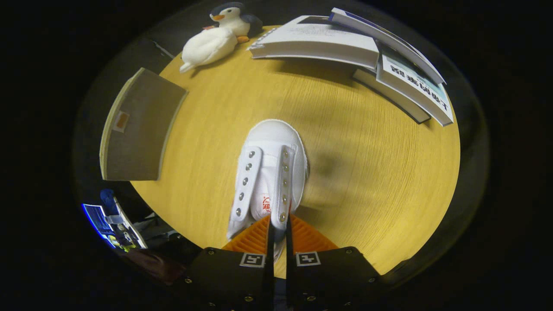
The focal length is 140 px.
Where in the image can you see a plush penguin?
(234, 23)

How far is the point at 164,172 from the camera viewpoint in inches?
10.03

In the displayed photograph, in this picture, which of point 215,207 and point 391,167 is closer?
point 391,167

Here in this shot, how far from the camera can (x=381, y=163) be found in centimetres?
17.3

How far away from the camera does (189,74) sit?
0.939 feet

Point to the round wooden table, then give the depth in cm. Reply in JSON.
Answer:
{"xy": [371, 181], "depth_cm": 17.3}

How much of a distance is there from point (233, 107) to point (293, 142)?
0.490ft

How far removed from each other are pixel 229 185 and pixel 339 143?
18.4cm

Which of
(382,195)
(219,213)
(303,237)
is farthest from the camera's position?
(219,213)

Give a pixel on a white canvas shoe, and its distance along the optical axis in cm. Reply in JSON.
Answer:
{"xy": [270, 166], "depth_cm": 15.0}

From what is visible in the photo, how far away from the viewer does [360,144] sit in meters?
0.18

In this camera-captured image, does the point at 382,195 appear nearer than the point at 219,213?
Yes

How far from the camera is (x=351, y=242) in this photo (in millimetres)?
166

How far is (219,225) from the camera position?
0.696 ft

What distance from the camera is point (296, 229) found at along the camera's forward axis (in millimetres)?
110

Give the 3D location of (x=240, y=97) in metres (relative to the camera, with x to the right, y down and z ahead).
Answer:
(-0.075, -0.135, 0.231)

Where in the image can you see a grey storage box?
(136, 127)

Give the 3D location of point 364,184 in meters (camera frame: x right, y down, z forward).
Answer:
(0.120, 0.038, 0.175)

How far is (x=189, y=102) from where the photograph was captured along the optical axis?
10.31 inches

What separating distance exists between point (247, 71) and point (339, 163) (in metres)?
0.27

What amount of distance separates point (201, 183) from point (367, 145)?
287 mm
